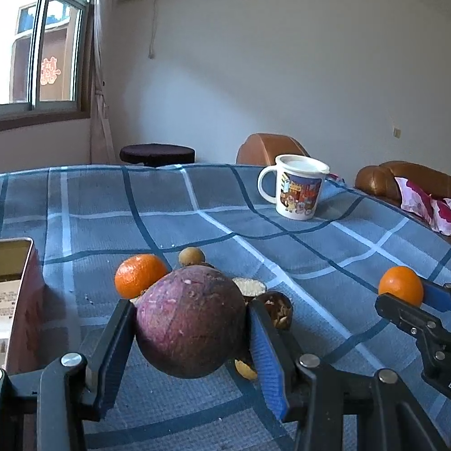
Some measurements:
Query: how far between the big purple fruit located at (191, 321) and the blue checked tablecloth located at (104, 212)
Result: 32.5 cm.
Query: What would you say the width of the big purple fruit is?
Result: 4.6 cm.
Query: Determine whether the blue checked tablecloth or the open tin box is closer to the camera.
Result: The open tin box.
